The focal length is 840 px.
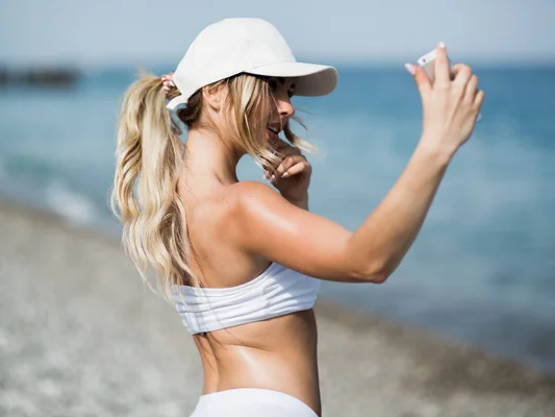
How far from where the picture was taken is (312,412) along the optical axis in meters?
2.50

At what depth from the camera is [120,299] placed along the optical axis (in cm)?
969

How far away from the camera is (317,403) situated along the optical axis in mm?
2563

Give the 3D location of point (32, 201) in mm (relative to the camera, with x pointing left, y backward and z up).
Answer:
(5185, -17850, 143)

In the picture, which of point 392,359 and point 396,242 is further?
point 392,359

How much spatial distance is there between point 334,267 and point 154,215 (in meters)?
0.69

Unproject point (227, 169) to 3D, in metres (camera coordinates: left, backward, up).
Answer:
(0.15, -2.52, 0.12)

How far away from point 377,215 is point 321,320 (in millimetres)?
7608

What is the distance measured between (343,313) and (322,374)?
2204mm

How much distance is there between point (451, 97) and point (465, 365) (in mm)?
6501

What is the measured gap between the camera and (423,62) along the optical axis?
1831 mm

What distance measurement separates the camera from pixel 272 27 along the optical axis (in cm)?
257

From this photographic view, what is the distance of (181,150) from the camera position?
2570 millimetres

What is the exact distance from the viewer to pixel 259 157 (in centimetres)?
248

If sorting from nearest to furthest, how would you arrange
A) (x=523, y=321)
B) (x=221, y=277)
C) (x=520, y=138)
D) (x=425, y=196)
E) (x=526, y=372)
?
(x=425, y=196) < (x=221, y=277) < (x=526, y=372) < (x=523, y=321) < (x=520, y=138)

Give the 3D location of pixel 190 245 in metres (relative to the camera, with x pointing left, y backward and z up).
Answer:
(0.26, -2.49, -0.11)

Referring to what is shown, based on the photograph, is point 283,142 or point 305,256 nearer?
point 305,256

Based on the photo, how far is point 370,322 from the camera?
9.36m

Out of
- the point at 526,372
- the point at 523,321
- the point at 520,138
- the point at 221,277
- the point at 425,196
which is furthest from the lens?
the point at 520,138

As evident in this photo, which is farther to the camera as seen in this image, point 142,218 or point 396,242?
point 142,218

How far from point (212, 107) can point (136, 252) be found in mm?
501

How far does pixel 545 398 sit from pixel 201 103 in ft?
17.9

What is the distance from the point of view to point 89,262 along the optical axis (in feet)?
38.1
